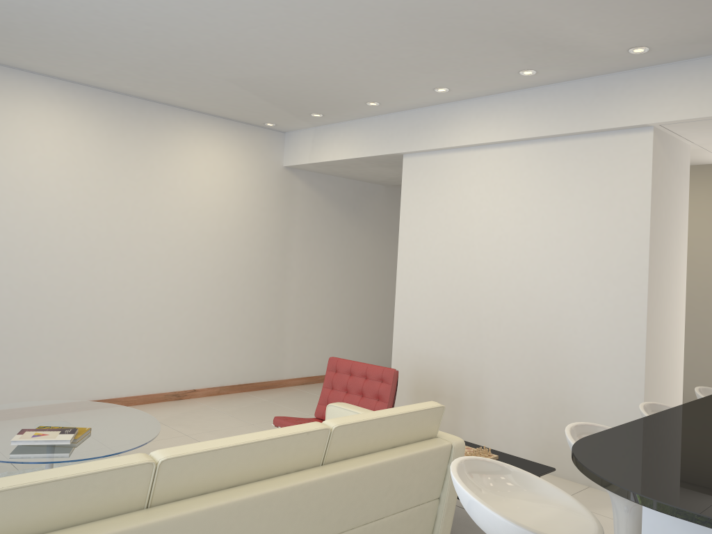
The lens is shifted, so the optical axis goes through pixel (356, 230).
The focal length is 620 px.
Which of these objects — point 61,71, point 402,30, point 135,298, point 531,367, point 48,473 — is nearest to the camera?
point 48,473

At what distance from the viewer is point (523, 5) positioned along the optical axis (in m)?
3.67

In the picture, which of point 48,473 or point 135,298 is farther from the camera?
point 135,298

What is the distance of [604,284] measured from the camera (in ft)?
15.7

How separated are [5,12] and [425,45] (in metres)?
2.95

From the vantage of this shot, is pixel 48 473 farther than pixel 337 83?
No

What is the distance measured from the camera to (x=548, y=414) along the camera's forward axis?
5.02 m

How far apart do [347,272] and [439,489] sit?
547 cm

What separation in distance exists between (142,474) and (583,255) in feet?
12.7

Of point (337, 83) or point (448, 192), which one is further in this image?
point (448, 192)

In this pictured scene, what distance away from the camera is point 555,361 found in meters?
5.01

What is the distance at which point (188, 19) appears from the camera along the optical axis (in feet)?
13.7

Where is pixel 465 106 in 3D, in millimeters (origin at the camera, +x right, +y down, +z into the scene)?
(1024, -1159, 5757)

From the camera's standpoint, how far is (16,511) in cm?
177

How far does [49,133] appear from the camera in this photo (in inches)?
228

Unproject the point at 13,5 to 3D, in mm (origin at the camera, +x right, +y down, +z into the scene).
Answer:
(-2303, -1512, 4140)

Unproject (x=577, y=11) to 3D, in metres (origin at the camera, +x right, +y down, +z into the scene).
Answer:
(1.33, -1.32, 3.70)

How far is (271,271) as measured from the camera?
7596 mm

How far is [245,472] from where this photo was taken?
233 cm

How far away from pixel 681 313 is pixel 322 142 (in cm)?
411

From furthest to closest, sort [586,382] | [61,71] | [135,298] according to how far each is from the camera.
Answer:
[135,298], [61,71], [586,382]

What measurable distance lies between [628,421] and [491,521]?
341cm

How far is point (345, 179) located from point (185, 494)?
21.4ft
